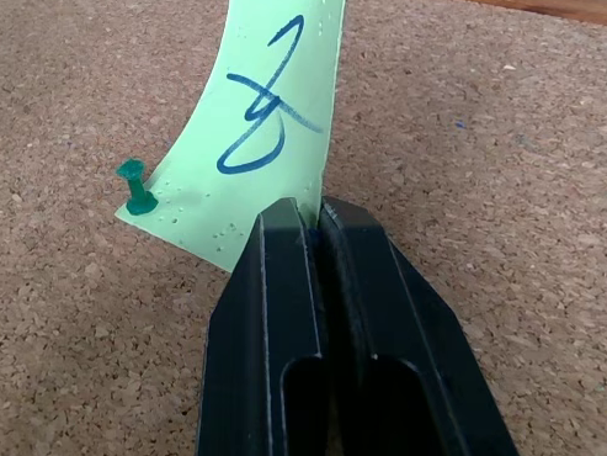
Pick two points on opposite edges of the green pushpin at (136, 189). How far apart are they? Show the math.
Actual size ~ 1.4 cm
Edges: (126, 160), (145, 214)
Apparent size = sqrt((145 - 126)**2 + (214 - 160)**2) = 57 px
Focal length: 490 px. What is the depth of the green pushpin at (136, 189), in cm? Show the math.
Depth = focal length * actual size / apparent size = 490 * 1.4 / 57 = 12.0 cm
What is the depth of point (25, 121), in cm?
14.4
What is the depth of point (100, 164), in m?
0.130
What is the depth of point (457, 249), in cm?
10.4
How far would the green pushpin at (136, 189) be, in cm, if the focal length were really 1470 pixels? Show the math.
Depth = focal length * actual size / apparent size = 1470 * 1.4 / 57 = 36.1 cm
